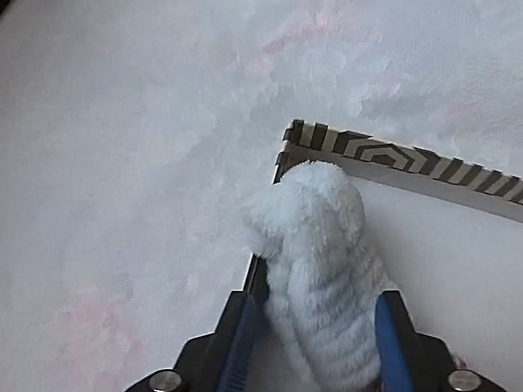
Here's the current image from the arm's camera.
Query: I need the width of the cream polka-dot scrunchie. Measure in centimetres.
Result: not in frame
